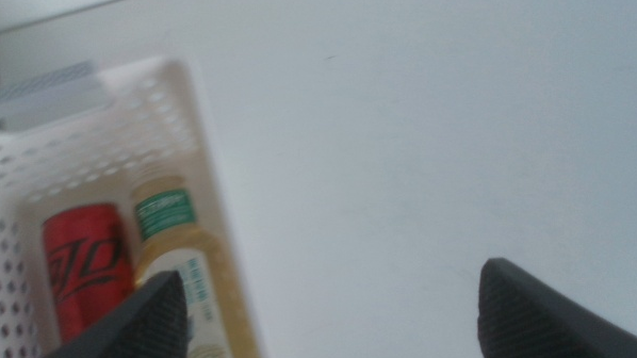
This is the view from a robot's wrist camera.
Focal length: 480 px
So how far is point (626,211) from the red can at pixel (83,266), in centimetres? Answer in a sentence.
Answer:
A string stretched from point (626,211) to the red can at pixel (83,266) would measure 43.2 cm.
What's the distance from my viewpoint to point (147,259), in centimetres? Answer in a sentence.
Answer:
The distance between the lens and point (147,259) is 31.6 cm.
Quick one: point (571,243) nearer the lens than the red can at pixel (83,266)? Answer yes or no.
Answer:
no
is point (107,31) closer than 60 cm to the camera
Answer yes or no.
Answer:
yes
